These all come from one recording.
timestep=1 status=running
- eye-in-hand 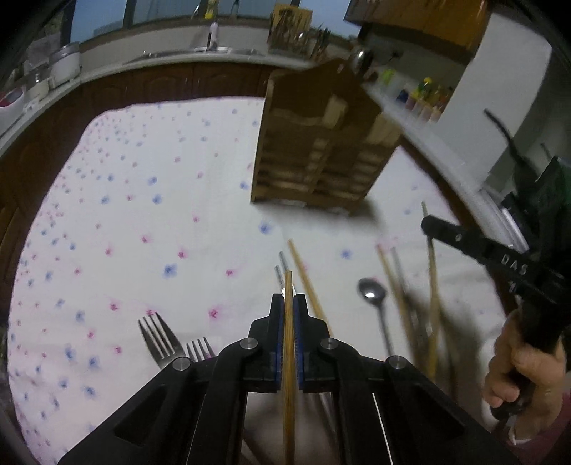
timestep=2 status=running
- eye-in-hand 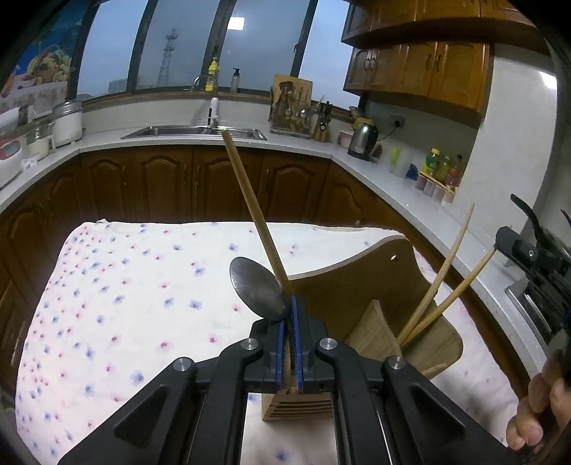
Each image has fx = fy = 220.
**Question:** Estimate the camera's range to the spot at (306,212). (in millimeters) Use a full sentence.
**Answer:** The photo places the spot at (306,212) at a depth of 1306 mm.

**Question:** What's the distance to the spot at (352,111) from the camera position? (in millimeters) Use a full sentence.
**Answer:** In camera coordinates, the spot at (352,111) has a depth of 1596 mm.

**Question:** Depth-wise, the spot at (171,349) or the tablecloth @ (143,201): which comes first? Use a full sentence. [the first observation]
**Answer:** Weighing the spot at (171,349) against the tablecloth @ (143,201) for camera distance, the nearer is the spot at (171,349).

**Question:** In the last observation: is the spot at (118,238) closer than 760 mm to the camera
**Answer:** Yes.

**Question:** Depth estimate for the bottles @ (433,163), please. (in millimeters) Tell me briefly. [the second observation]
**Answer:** The bottles @ (433,163) appear at a camera distance of 978 mm.

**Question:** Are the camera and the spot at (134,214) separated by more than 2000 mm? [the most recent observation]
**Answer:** No.

